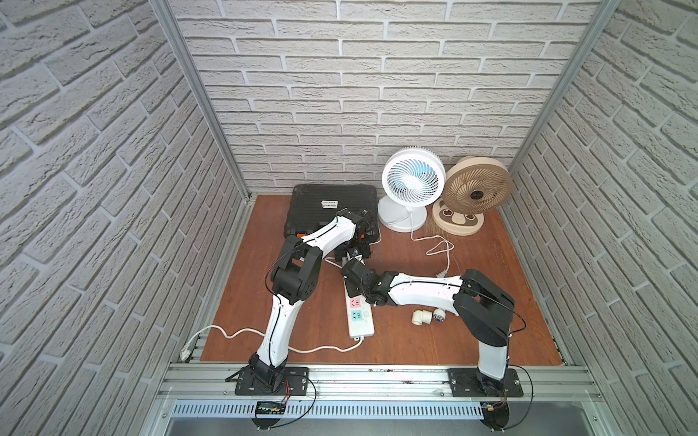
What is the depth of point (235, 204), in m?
1.19
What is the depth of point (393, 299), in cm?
63.8
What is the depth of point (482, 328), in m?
0.48
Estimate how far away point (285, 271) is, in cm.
59.1
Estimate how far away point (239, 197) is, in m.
1.23
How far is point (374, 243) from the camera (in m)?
1.06
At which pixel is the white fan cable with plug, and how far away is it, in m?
(443, 273), 0.937 m
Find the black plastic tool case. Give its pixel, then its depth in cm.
(309, 206), 108.1 cm
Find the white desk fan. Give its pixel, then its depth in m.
(411, 183), 0.934 m
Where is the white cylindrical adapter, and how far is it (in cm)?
(419, 317), 84.7 cm
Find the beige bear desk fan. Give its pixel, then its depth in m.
(474, 188), 0.923 m
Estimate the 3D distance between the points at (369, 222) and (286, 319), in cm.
39.7
